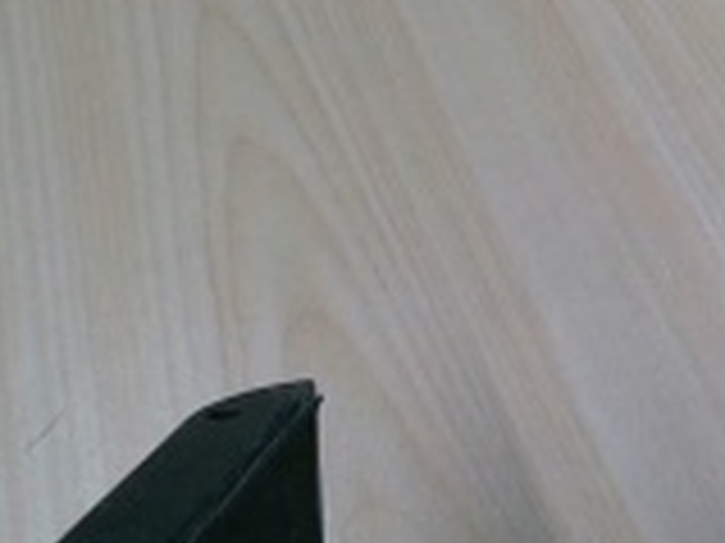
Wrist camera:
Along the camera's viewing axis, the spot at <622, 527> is 14.0 centimetres out.
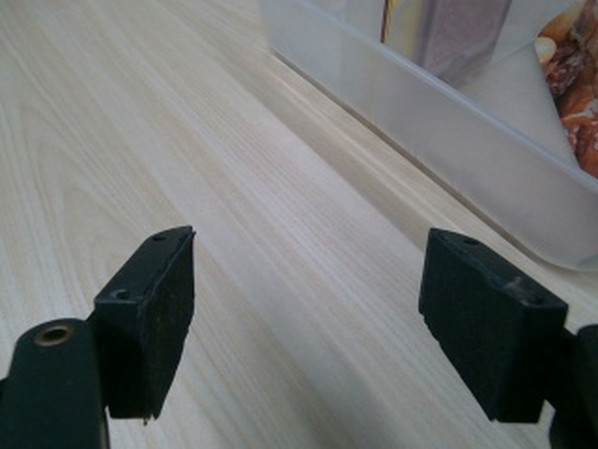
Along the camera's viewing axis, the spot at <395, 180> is 18.8 centimetres out.
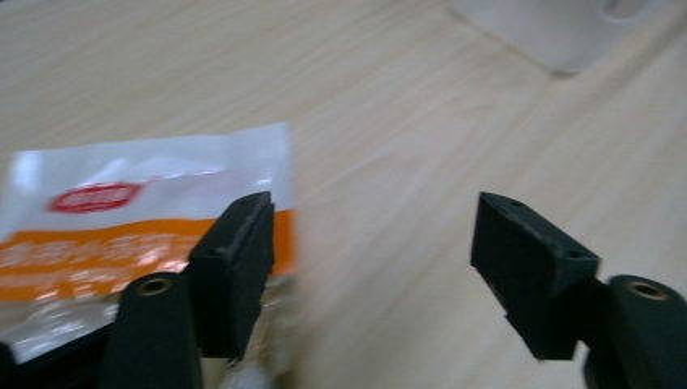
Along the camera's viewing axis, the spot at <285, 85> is 25.8 centimetres out.
